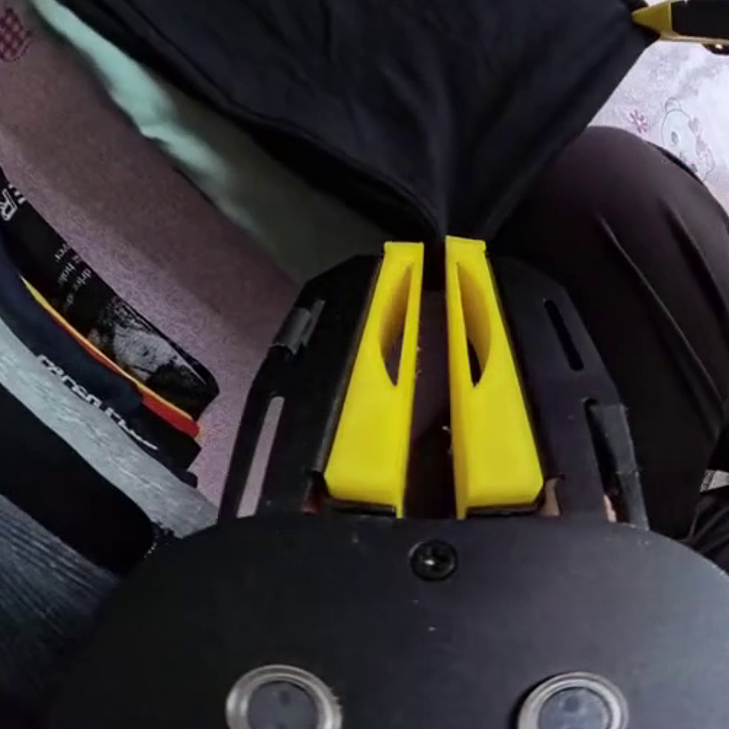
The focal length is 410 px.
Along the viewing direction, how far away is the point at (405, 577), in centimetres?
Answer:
~5.4 cm
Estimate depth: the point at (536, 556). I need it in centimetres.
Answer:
~5.3 cm
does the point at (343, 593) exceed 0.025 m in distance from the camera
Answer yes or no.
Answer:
yes
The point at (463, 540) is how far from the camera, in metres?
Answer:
~0.056 m
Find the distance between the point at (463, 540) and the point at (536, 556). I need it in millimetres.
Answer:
~10 mm
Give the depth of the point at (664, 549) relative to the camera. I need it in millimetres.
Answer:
~49 mm
